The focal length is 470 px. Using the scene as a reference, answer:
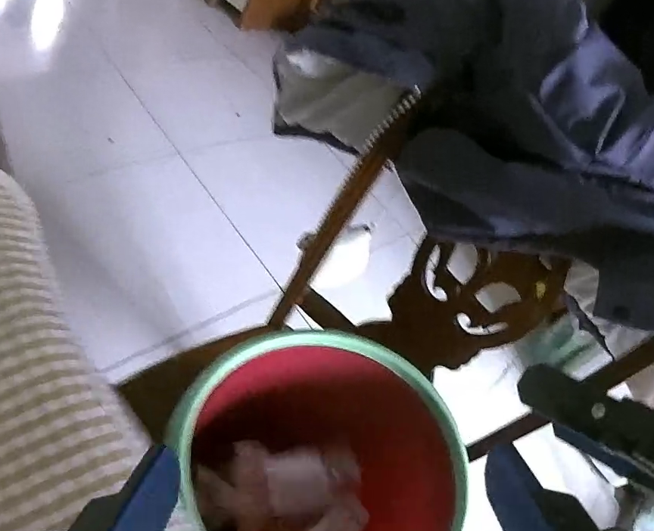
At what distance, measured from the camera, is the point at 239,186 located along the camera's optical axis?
1.447 m

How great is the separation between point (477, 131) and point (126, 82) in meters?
1.584

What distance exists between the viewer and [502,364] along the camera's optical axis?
1.401 metres

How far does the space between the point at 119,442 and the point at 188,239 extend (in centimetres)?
108.5

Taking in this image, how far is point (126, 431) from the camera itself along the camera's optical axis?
0.681 ft

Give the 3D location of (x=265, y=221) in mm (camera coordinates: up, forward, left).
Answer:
(136, 1399, 185)

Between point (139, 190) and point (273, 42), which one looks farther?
point (273, 42)

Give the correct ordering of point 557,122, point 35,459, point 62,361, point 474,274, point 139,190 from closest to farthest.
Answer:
point 35,459, point 62,361, point 557,122, point 474,274, point 139,190

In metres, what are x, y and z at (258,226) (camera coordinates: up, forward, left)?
(0.118, 1.372, 0.202)

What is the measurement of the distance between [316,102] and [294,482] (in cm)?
44.4

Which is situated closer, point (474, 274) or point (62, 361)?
point (62, 361)

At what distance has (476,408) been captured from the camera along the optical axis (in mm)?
1245

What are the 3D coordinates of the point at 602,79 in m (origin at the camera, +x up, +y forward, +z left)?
(0.165, 0.323, -0.229)

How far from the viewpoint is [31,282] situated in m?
0.227

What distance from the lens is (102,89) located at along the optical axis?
149.6cm

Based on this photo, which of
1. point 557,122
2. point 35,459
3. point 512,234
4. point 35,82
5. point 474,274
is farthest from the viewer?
point 35,82

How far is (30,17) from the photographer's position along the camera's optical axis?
1.657m

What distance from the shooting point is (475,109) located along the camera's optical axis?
1.342 feet

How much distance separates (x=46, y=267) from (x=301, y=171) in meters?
1.414

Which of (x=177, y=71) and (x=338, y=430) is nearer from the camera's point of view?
(x=338, y=430)

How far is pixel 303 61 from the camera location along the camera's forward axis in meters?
0.513

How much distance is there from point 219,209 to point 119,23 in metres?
1.305

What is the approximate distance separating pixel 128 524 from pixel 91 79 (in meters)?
1.842
